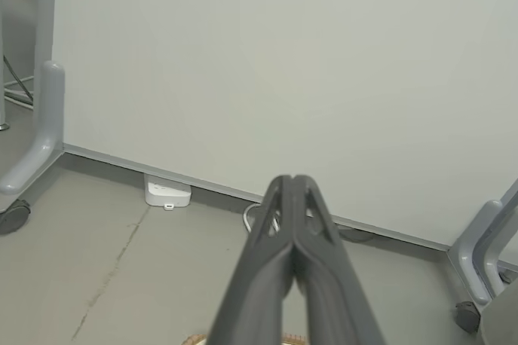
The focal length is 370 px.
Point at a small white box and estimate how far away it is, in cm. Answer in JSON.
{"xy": [167, 193], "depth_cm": 80.8}
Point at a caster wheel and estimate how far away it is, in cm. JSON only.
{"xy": [6, 221], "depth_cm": 61.0}
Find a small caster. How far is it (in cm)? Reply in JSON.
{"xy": [465, 309], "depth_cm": 82.5}
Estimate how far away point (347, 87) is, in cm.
69.7
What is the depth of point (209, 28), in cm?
63.3
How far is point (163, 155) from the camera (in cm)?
76.5
